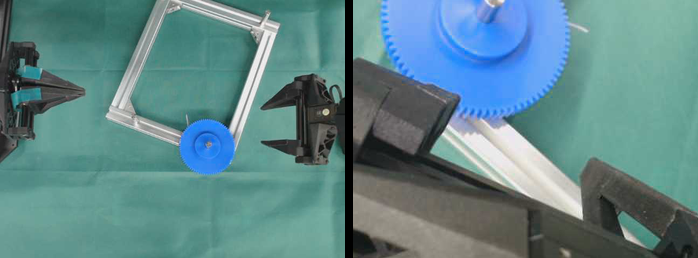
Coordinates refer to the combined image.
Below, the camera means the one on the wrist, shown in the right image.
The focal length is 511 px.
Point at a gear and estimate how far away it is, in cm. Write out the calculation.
Pixel: (513, 66)
Endpoints: (385, 46), (569, 46)
Size in pixels = 569 - 385 = 184 px
True size ≈ 11.6 cm
Depth = focal length * true size / size in pixels = 511 * 11.6 / 184 = 32.2 cm
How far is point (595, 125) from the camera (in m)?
0.355
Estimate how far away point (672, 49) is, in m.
0.377
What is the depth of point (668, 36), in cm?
37.8
